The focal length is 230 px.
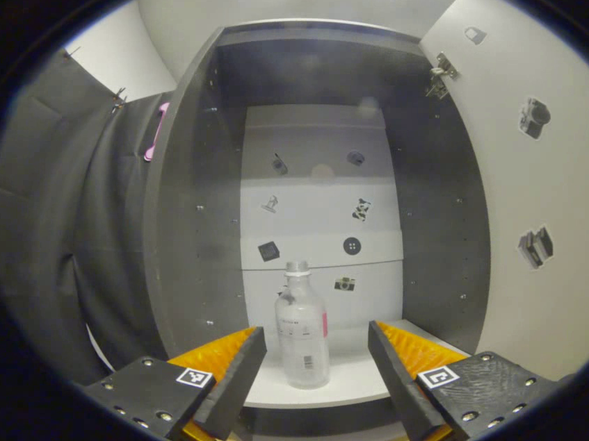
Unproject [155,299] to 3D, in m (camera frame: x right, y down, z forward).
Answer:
(-0.134, 0.085, 0.168)

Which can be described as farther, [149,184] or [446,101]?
[446,101]

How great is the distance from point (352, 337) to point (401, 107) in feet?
1.984

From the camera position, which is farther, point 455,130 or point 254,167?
point 254,167

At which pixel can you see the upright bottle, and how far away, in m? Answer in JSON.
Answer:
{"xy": [302, 335], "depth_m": 0.233}

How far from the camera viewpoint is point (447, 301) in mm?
295

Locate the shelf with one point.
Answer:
(352,387)

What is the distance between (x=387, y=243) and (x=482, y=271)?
0.905ft

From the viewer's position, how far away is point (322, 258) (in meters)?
0.486

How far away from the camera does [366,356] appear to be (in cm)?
30.9

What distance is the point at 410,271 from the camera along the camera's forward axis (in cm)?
44.1

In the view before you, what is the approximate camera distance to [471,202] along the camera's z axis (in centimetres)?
24.2

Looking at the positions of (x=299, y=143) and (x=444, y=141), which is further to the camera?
(x=299, y=143)

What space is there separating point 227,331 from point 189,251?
7.40 inches

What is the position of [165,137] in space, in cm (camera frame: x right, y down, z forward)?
(-13.9, -9.6, 19.0)

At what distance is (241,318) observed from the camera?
422mm

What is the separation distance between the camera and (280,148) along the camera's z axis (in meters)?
0.535

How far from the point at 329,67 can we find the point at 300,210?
37.4 cm

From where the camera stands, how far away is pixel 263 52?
0.297 metres
